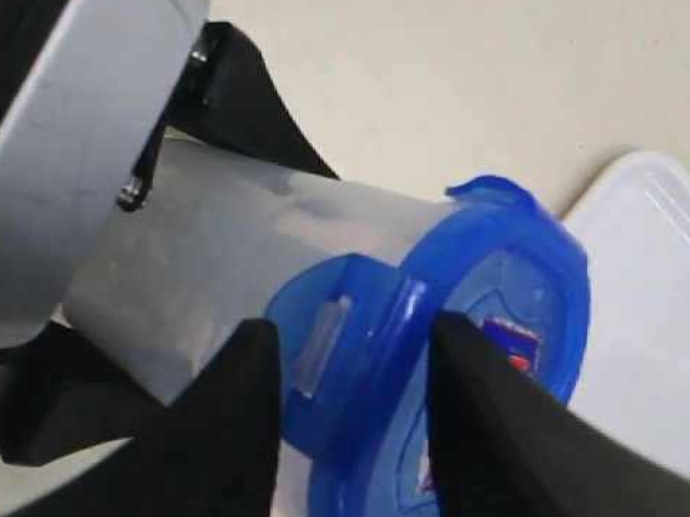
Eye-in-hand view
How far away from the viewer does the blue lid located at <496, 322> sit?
135 millimetres

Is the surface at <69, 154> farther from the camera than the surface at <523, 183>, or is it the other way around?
the surface at <523, 183>

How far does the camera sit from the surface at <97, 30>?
98 millimetres

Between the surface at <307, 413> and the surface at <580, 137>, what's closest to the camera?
the surface at <307, 413>

